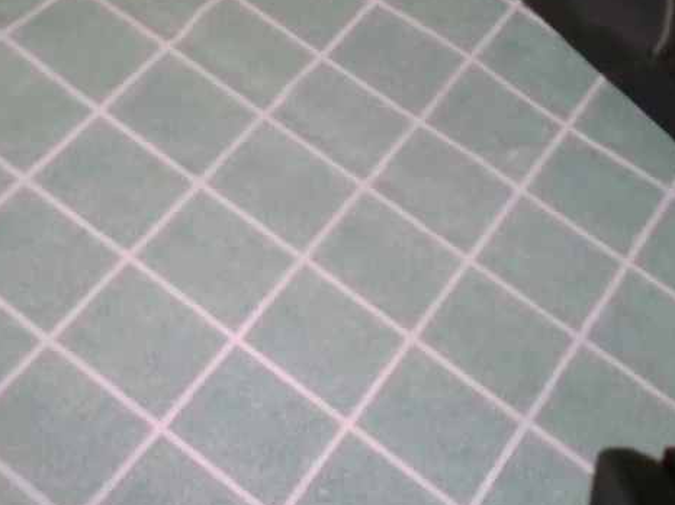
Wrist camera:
### Can you tell how far point column 189, row 393 is from the camera?
0.289 metres.

### What depth would a depth sensor at the camera report for point column 206, row 25?
0.354 metres.

### What's the distance to point column 293, row 328 from the camera position?
0.306 metres.

### Is it more than 0.61 metres from the camera to point column 305, row 93?
No.

### Find out if point column 199, row 66 is farther than 0.1 metres from the camera
Yes.

### From where this photo was taken, how far away is point column 383, row 145?
0.345 metres.

